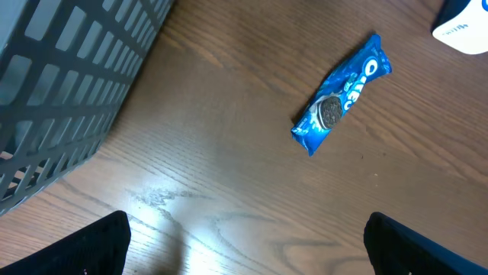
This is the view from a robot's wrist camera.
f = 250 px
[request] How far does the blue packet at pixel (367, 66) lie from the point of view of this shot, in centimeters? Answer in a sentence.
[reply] I'd say 34.0 centimeters.
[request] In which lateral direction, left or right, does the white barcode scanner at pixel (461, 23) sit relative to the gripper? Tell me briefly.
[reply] Right for the white barcode scanner at pixel (461, 23).
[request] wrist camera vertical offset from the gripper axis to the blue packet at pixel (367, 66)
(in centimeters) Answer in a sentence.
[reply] The blue packet at pixel (367, 66) is 1.2 centimeters up.
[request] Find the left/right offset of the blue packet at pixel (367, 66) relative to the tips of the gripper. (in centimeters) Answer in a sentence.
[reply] It comes to 16.7 centimeters right.
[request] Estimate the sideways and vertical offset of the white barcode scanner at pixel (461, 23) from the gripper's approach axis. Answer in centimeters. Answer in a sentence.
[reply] To center the white barcode scanner at pixel (461, 23) on the tool axis, the gripper moves 30.6 centimeters right and 6.5 centimeters up.
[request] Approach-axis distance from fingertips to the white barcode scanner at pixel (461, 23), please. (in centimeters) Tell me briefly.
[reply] About 31.4 centimeters along the axis.
